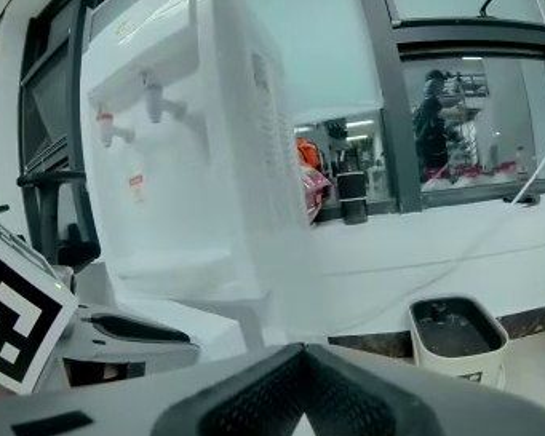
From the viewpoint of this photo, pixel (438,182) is 34 in away.
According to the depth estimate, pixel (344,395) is 3 in from the camera.
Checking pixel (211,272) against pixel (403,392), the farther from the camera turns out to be pixel (211,272).
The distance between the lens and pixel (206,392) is 3 in.
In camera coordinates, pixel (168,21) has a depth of 10 in.
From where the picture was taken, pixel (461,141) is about 32 in away.
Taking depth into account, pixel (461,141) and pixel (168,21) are 42 in apart.
